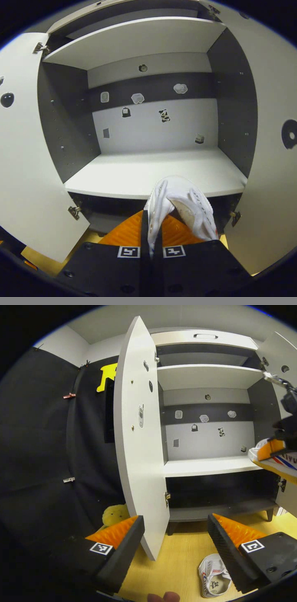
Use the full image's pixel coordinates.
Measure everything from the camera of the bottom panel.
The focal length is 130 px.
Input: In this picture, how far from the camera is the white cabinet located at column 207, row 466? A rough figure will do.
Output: 45 cm.
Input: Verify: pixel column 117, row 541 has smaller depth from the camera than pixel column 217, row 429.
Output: yes
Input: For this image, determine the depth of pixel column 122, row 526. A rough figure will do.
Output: I'd say 12 cm.
